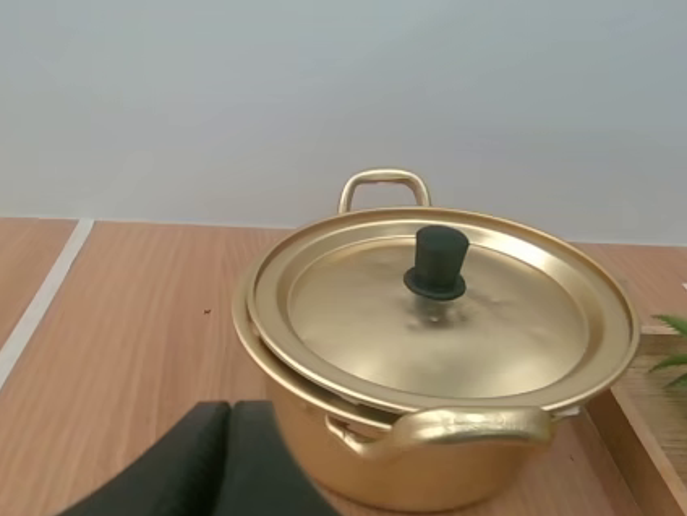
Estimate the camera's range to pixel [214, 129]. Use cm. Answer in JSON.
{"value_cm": 45.3}

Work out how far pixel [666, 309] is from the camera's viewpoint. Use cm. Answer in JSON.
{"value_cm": 44.0}

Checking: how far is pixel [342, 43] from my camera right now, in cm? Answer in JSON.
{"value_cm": 42.9}

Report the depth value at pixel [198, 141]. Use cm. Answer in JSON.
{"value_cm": 45.8}

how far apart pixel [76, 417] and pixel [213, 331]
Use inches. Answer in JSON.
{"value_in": 3.8}

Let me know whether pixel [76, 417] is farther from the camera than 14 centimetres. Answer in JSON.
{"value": true}

